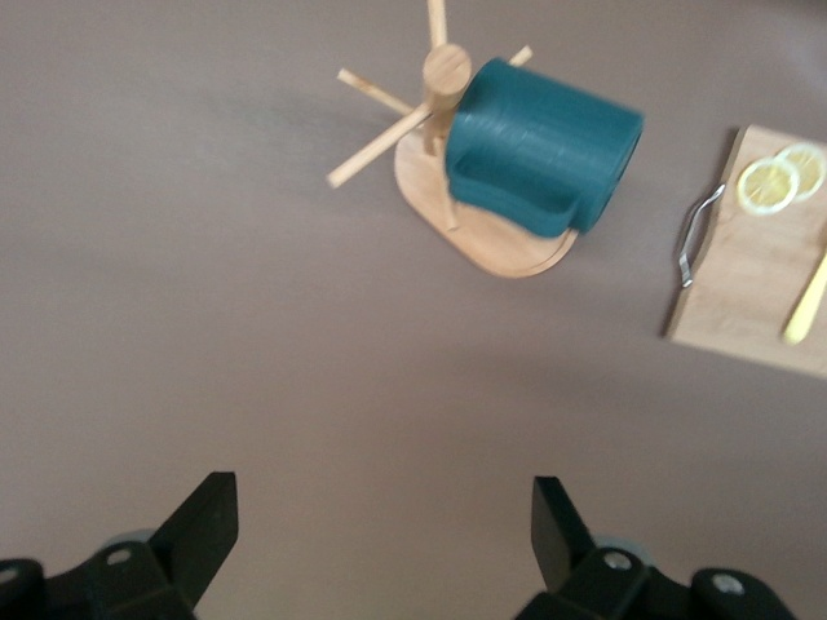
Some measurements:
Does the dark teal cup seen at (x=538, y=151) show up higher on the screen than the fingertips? Yes.
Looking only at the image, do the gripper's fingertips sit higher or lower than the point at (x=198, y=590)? Higher.
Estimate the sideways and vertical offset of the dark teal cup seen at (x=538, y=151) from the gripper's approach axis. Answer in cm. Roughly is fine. Right by 8 cm / up by 14 cm.
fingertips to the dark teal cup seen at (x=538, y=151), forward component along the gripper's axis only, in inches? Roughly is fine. 5 in.
